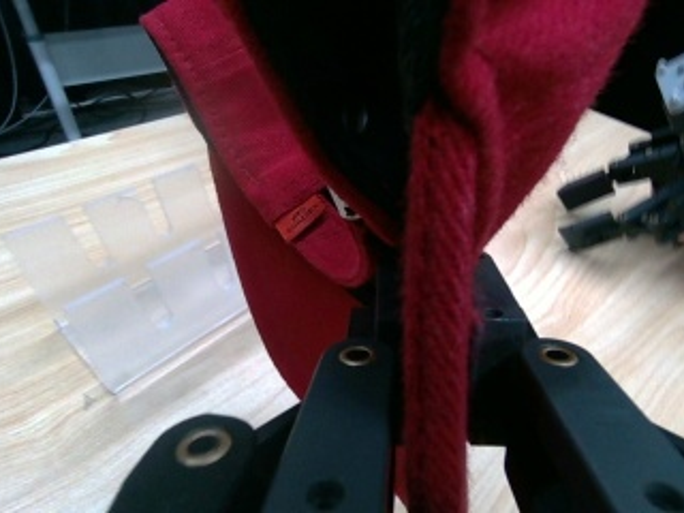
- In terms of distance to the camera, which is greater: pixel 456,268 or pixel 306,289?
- Pixel 306,289
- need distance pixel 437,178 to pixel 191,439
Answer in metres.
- About 0.046 metres
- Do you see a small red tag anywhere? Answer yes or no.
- Yes
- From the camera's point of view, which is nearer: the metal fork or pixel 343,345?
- I can't spot any metal fork.
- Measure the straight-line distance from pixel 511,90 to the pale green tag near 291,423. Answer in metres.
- I don't see any pale green tag in this image.
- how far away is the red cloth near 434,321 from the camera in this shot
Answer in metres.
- About 0.063 metres
